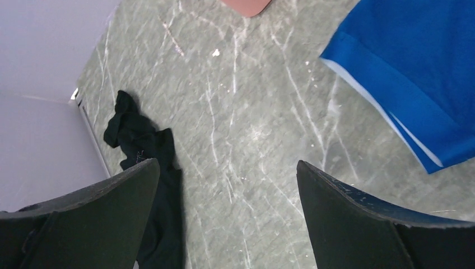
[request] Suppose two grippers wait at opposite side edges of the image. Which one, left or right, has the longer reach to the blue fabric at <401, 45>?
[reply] Left
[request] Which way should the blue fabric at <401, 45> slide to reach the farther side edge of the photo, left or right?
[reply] Left
